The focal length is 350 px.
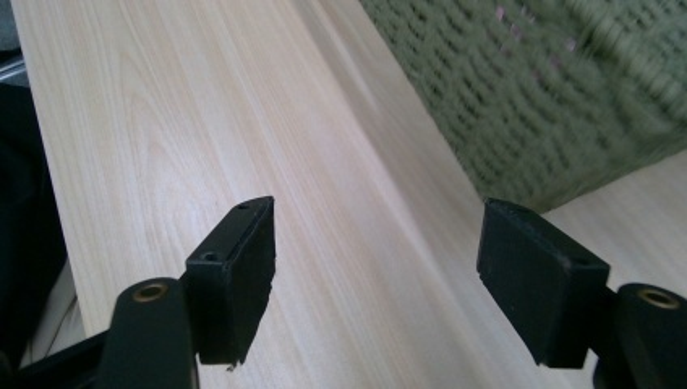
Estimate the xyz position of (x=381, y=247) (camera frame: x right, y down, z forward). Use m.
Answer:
(0.022, 0.030, 0.202)

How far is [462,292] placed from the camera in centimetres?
19.1

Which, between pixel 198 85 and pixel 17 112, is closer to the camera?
pixel 198 85

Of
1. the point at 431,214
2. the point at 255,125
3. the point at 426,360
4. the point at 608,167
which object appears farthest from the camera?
the point at 255,125

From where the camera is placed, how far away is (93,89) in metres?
0.251

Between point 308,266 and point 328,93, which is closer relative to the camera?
point 308,266

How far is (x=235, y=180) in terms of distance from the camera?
0.221 m

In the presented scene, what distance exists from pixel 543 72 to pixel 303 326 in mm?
163

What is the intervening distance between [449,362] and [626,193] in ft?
0.457

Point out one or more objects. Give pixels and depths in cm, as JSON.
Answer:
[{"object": "basket wall", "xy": [550, 104], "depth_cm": 13.1}]

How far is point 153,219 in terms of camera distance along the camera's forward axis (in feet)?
0.713

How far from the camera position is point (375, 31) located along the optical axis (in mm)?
246

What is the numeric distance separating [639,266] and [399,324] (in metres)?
0.133

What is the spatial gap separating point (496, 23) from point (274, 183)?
144 millimetres

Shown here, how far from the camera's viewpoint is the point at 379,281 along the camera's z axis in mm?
196

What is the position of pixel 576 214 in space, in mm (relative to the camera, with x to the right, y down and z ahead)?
(132, 12, 199)

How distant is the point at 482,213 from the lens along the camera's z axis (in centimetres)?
20.3

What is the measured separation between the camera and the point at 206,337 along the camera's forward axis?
0.071 metres
